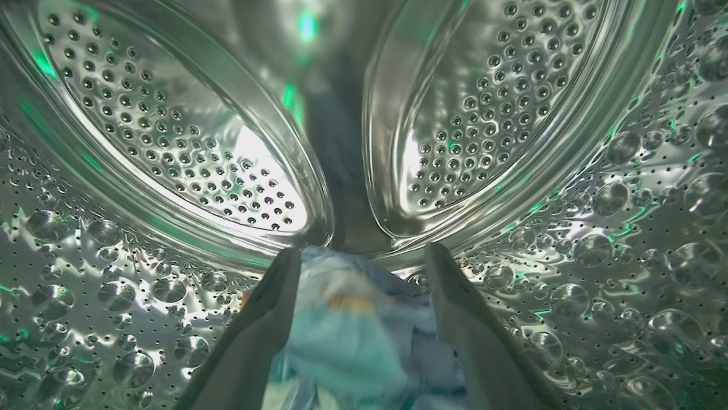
Now find how far the spot at (418, 172) is from the spot at (505, 45). Measure in m. A rough figure will do. Best guess: 0.11 meters.
What is the depth value of the spot at (418, 172)? Measure in m. A rough figure will do. Approximately 0.27 meters.
Looking at this photo, what's the depth of the spot at (719, 201)? Measure in m. A rough figure will do. Close to 0.16 meters.
Depth reading at the spot at (505, 45)? Measure in m. A rough figure will do. 0.22 meters from the camera.
nearer the camera? the spot at (443, 46) or the spot at (442, 146) It's the spot at (443, 46).
Estimate the distance between the camera and the spot at (513, 58). Measure in m. A rough figure will do. It's roughly 0.23 meters from the lens.
how far away is the spot at (466, 98) from the camera in this shot
Measure in m. A rough figure will do. Around 0.24 meters.
